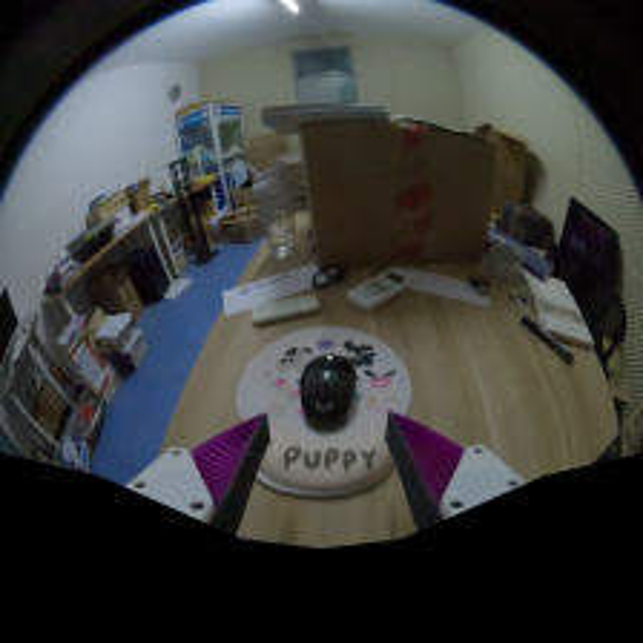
### Please check if the mouse near (325,386)'s width goes beyond 0.1 m.
no

### Depth of the mouse near (325,386) from the viewer in metres? Just the number.
0.28

